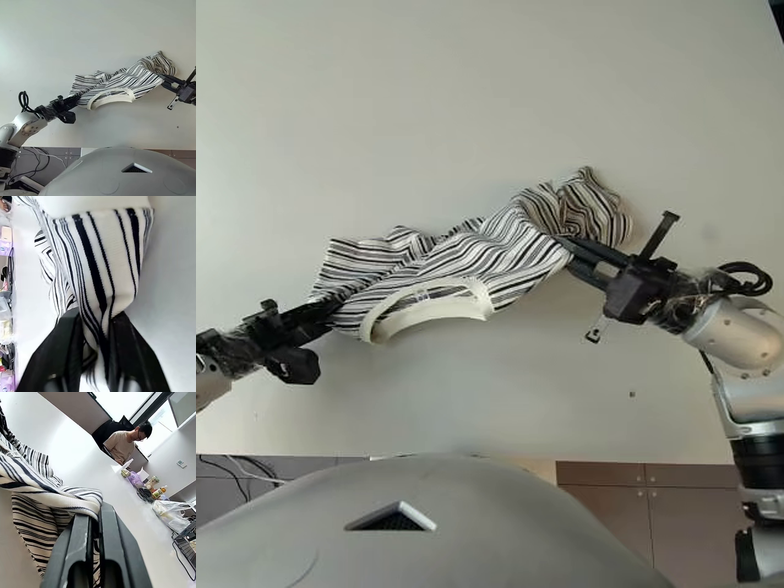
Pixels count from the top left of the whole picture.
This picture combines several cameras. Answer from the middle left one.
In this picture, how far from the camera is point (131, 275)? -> 7.4 cm
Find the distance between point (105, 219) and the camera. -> 6.8 cm
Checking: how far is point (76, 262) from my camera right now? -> 7.1 cm
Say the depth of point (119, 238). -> 7.1 cm
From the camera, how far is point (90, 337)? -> 7.3 cm
